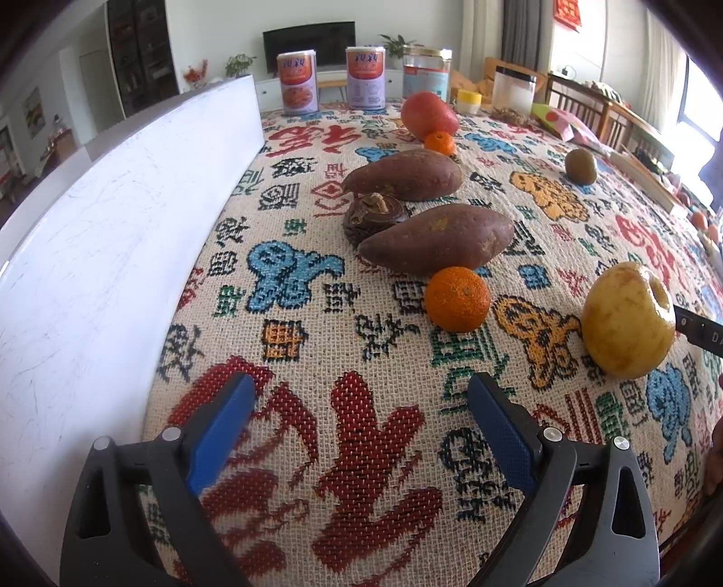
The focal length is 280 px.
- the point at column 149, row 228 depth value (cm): 11.6
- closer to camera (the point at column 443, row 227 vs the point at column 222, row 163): point at column 443, row 227
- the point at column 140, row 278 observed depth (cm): 11.0
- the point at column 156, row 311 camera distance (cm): 12.4
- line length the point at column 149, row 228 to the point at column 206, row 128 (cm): 10.3
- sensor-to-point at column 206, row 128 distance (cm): 16.1
